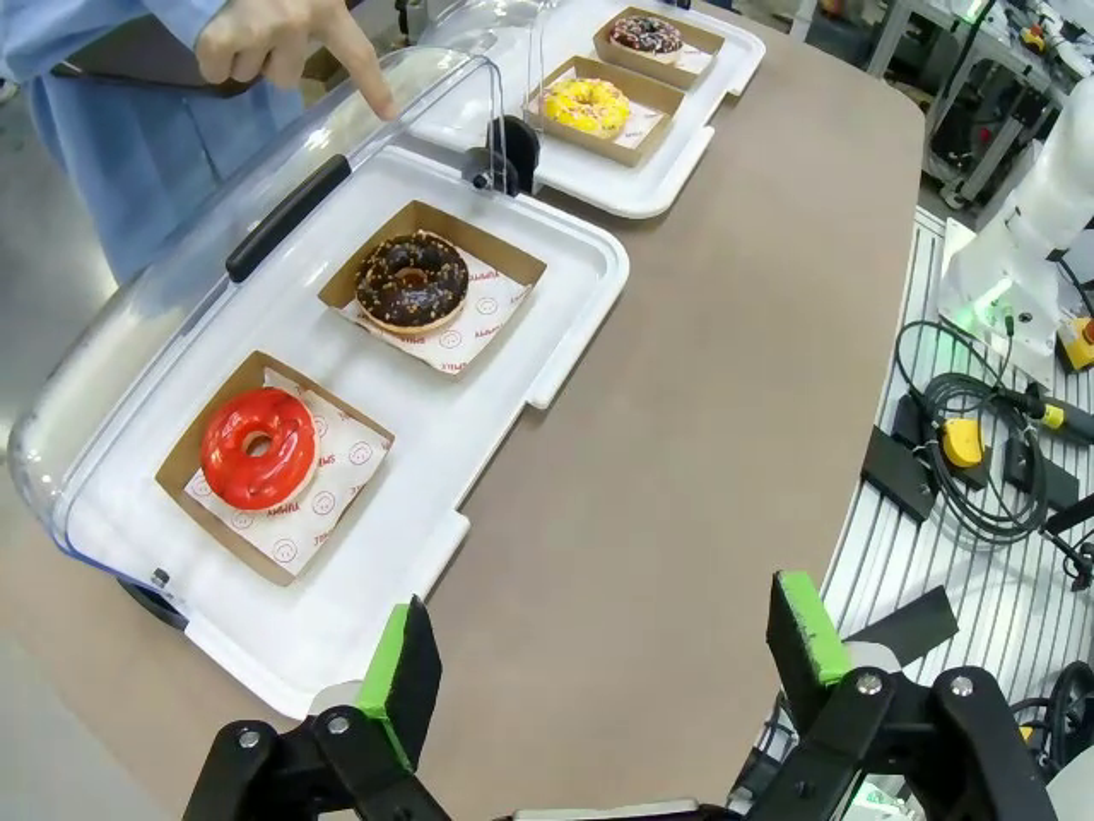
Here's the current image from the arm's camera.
With y pointing up, when moving the mouse from the red donut at (257, 478) to the nut-topped donut at (416, 277), is the vertical offset positive or negative?
1: positive
2: negative
1: positive
If I push the red donut at (257, 478) from its right side, will it move toward the centre or away from the centre of the photo?
1: away from the centre
2: toward the centre
1: away from the centre
Suppose the lens faces south horizontally: is the red donut at (257, 478) more to the west or east of the image centre?
1: west
2: east
2: east
Once the picture is rotated 180 degrees, which would have the larger top-origin y pixel value, the red donut at (257, 478) or the nut-topped donut at (416, 277)?
1: the nut-topped donut
2: the red donut
1: the nut-topped donut
